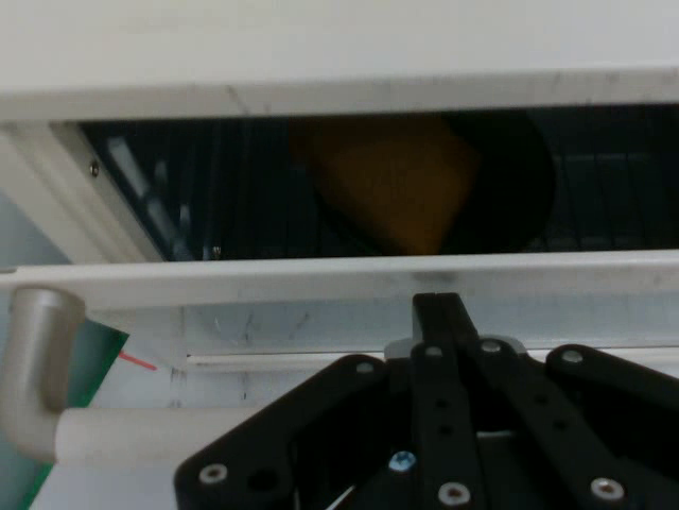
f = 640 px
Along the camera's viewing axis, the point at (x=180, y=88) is 0.20 m out.
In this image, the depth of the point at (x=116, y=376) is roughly 0.49 m.
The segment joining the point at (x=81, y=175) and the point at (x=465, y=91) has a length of 0.14 m.
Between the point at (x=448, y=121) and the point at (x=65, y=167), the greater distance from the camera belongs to the point at (x=448, y=121).
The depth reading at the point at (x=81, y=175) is 0.24 m.
